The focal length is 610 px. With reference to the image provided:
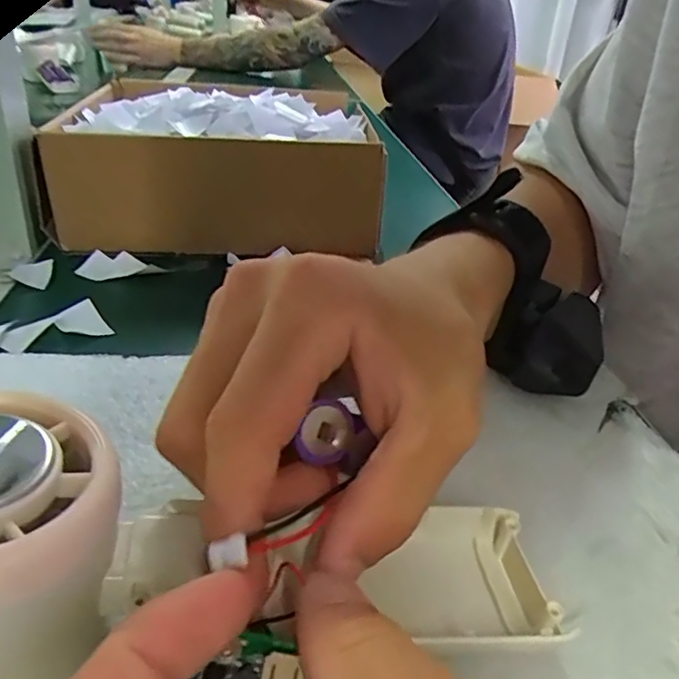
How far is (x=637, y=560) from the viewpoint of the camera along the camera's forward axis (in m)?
0.184

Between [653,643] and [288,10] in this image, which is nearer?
[653,643]

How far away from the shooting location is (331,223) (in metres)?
0.398

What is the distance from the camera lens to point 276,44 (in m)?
1.149

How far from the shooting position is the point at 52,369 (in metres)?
0.249

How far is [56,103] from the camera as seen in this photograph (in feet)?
3.276

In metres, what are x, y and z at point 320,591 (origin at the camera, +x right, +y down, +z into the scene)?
(-0.004, 0.050, 0.122)

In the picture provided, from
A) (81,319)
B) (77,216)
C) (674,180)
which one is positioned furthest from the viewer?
(77,216)

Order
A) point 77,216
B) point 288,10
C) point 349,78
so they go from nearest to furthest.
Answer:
point 77,216 → point 349,78 → point 288,10

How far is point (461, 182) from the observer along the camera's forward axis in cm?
128.8

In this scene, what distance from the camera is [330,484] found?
0.159m

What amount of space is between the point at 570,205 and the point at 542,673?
24.9 centimetres

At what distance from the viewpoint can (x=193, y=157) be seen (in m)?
0.351

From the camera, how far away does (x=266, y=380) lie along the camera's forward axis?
0.134 m

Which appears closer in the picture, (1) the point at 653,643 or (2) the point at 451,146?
(1) the point at 653,643

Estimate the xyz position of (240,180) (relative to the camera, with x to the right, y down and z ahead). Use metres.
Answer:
(-0.059, -0.094, 0.362)

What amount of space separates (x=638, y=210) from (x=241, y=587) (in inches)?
8.96

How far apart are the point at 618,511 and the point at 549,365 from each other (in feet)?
0.202

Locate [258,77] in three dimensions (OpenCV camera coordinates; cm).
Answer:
(-16.5, -53.0, 123.3)

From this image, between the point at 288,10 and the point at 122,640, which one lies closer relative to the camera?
the point at 122,640

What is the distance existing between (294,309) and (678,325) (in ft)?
0.709

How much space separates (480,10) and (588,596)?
1.244 metres

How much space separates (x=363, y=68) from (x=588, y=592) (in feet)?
3.771
